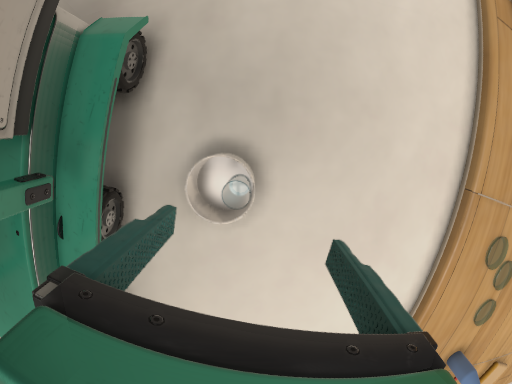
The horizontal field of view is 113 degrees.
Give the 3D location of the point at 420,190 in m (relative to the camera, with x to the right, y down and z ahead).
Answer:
(0.341, -0.003, 0.463)

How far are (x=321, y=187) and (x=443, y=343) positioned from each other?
591 millimetres

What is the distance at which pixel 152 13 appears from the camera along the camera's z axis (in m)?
0.40

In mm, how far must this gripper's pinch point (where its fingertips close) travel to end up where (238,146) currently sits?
273

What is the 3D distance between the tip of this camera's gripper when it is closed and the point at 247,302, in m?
0.37

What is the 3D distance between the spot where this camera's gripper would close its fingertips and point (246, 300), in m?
0.37

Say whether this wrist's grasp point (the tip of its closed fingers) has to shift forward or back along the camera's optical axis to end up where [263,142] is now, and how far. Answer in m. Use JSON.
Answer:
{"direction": "forward", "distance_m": 0.244}

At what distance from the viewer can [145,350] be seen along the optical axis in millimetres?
51

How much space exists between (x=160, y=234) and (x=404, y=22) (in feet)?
1.88

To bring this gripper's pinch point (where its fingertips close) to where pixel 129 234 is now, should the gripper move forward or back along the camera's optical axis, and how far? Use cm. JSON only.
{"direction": "back", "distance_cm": 7.4}

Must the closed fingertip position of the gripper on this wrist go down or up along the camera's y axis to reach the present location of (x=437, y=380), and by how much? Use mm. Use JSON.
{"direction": "down", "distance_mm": 19}

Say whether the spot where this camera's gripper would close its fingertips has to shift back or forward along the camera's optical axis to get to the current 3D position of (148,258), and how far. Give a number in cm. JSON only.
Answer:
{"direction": "back", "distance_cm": 5.4}

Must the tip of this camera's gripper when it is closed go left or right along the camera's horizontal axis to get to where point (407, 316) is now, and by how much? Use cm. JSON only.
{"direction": "right", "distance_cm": 7.7}

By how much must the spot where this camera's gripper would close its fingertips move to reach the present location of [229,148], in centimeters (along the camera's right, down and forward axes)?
(-4.4, -11.3, 24.6)

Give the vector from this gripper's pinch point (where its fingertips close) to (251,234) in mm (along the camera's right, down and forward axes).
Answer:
(-6, 44, 280)

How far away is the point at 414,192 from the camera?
464 mm

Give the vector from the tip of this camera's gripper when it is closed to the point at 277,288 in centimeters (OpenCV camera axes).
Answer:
(4.7, 16.3, 30.5)

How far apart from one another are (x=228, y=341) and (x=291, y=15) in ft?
1.64

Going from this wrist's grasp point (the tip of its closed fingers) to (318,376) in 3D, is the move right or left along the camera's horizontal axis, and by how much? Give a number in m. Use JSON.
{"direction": "right", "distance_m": 0.019}

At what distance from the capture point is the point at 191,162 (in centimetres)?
45.7
